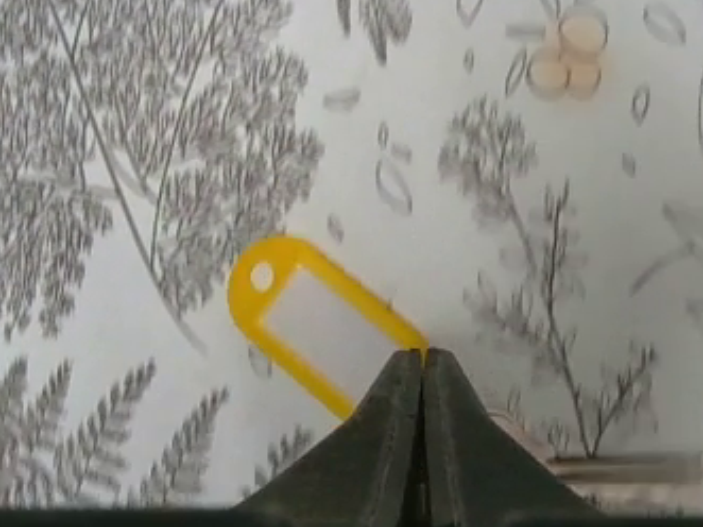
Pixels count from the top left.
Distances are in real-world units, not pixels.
distance point 646,464 and point 153,94
12.4 cm.

Range to point 599,192?
14.5 cm.

Depth reading at point 211,389?
17.1 cm.

Find the distance between point 430,311 and point 211,389.
4.8 cm.

Compare point 646,464 with point 153,94: which one is closer to the camera?
Point 646,464.

Please tell me the depth of point 258,419 as seen from the camera.
16.6 cm.

What's the depth of point 26,247 in this frame?
19.1 cm.

Please report the distance between the lens and point 430,311.
15.5 cm.

